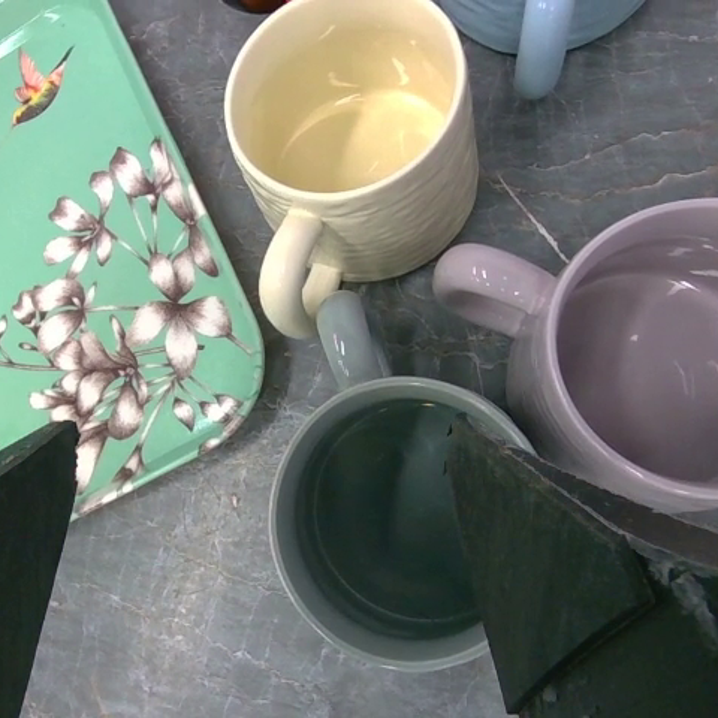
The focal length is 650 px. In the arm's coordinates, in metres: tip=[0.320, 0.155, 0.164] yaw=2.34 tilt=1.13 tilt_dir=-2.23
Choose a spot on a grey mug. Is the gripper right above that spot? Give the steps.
Grey mug: pixel (365, 530)
Where the gripper would land: (355, 469)
Offset right in the image: about 0.003 m
Offset up in the image: about -0.026 m
Image right, in the arm's axes = (cos(yaw), sin(yaw)) = (cos(2.34), sin(2.34)) = (-0.696, 0.718)
Image up, in the arm's axes = (-sin(yaw), cos(yaw)) = (-0.718, -0.696)
Move = offset right * image right + offset up * image up = 0.003 * (-0.696, 0.718) + (-0.026) * (-0.718, -0.696) = (0.017, 0.020) m
New position = tip + move = (0.320, 0.155) + (0.017, 0.020) = (0.337, 0.175) m
Distance to move = sqrt(0.017^2 + 0.020^2) = 0.026 m
Lined up (within 0.02 m)? 0.026 >= 0.02, so no
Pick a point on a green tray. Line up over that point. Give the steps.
Green tray: pixel (17, 277)
Where the gripper would land: (355, 469)
Offset right in the image: about -0.187 m
Offset up in the image: about 0.109 m
Image right, in the arm's axes = (cos(yaw), sin(yaw)) = (cos(2.34), sin(2.34)) = (-0.696, 0.718)
Image up, in the arm's axes = (-sin(yaw), cos(yaw)) = (-0.718, -0.696)
Move = offset right * image right + offset up * image up = -0.187 * (-0.696, 0.718) + 0.109 * (-0.718, -0.696) = (0.052, -0.210) m
New position = tip + move = (0.320, 0.155) + (0.052, -0.210) = (0.372, -0.055) m
Distance to move = sqrt(0.052^2 + (-0.210)^2) = 0.216 m
Lined up to begin with (within 0.02 m)? 0.216 >= 0.02, so no
